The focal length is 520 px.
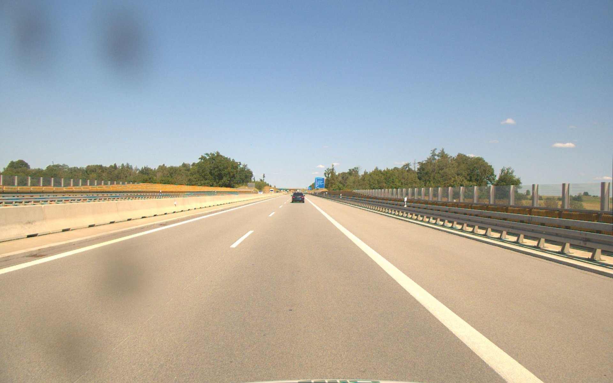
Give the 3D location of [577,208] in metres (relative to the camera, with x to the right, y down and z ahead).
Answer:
(7.40, 0.53, 14.34)

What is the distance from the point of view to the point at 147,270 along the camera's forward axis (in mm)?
9814

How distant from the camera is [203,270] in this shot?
978 cm

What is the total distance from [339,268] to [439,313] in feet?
13.1

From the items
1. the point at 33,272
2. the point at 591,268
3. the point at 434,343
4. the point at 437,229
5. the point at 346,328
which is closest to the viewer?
the point at 434,343

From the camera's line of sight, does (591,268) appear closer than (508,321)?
No

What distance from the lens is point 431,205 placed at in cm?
2602

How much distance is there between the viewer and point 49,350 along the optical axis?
4898 millimetres

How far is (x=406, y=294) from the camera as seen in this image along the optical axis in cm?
775

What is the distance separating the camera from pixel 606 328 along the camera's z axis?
19.4ft

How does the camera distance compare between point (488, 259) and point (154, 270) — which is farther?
point (488, 259)

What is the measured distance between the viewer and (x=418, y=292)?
25.9 ft

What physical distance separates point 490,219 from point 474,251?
4369mm

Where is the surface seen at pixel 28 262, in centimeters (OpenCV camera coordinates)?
(-591, 147, 1077)

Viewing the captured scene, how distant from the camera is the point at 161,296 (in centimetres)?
735

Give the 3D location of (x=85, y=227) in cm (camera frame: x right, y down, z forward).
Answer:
(-763, 126, 1738)

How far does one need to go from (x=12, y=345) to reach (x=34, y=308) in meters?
1.56

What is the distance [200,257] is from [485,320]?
7.24m

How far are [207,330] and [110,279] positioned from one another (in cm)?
396

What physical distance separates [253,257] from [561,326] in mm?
7251

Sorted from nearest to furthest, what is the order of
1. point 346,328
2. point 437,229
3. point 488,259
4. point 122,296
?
1. point 346,328
2. point 122,296
3. point 488,259
4. point 437,229

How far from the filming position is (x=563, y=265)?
11077 mm

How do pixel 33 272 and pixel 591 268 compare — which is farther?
pixel 591 268
